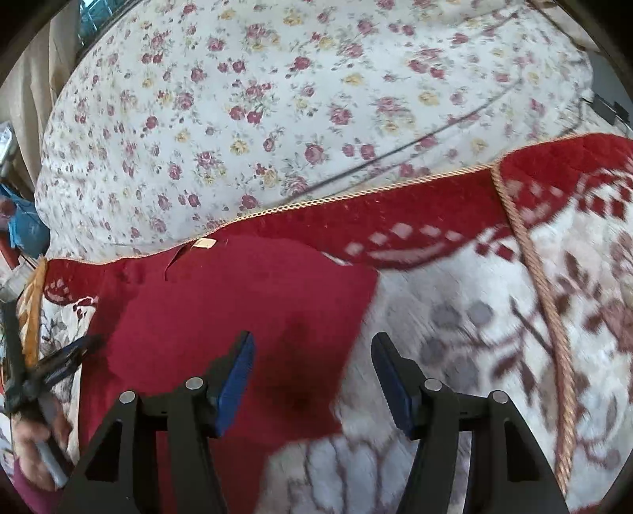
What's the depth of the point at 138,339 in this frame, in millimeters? 205
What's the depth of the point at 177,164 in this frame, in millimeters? 309
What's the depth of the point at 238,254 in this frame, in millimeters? 276
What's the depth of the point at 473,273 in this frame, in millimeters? 188
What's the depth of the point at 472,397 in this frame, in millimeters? 68
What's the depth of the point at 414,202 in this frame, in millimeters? 270
